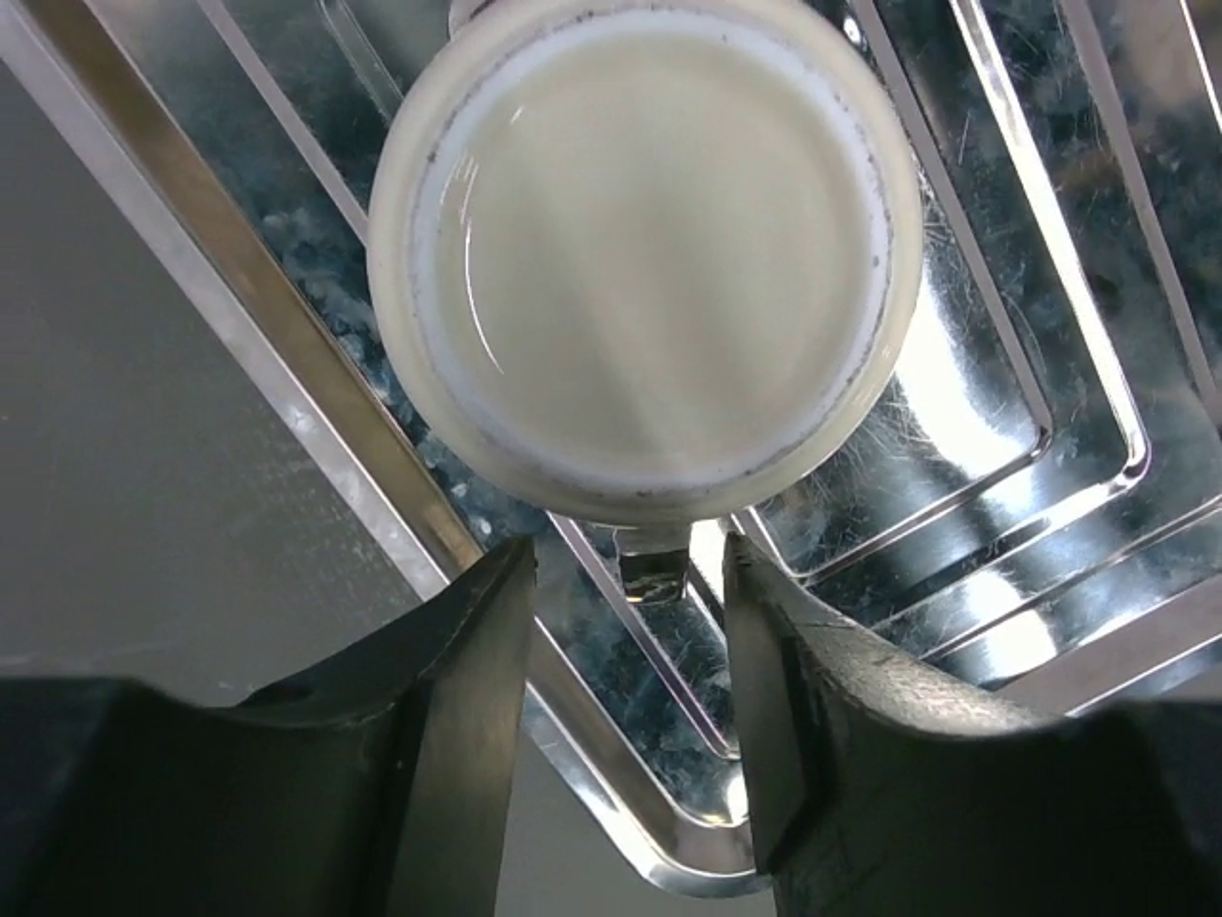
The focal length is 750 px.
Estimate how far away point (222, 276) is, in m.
0.177
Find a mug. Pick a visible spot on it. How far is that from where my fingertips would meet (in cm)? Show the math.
Where the fingertips would meet: pixel (625, 556), depth ≈ 14.9 cm
Mug: pixel (646, 209), depth ≈ 10.0 cm
Forward = object depth − fingertip depth = 10.0 − 14.9 = -4.9 cm
Right of the fingertips ≈ 0.3 cm
Down from the fingertips ≈ -5.3 cm
Distance = √(forward² + right² + down²) = √((-4.9)² + 0.3² + (-5.3)²) = 7.2 cm
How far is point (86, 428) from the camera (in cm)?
19.6
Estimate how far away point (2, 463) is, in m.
0.198
